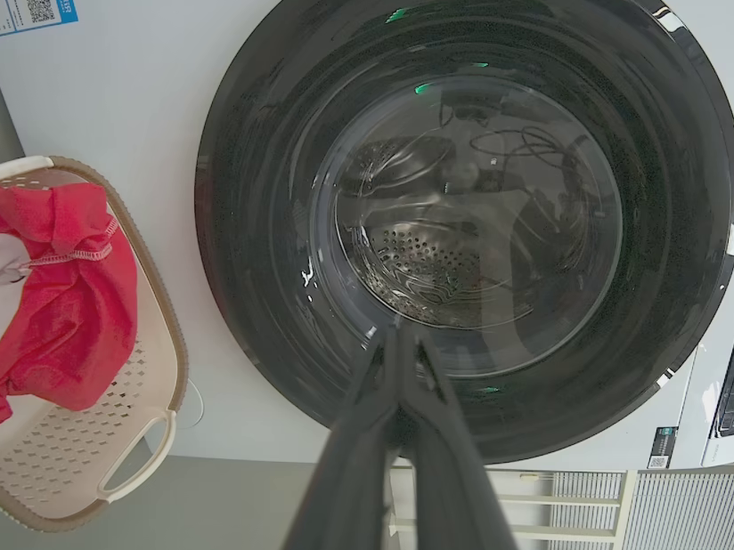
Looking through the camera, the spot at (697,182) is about 29.1 cm away.
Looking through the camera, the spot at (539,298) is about 41.0 cm away.
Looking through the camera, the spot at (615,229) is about 35.4 cm away.
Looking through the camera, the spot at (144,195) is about 42.9 cm away.
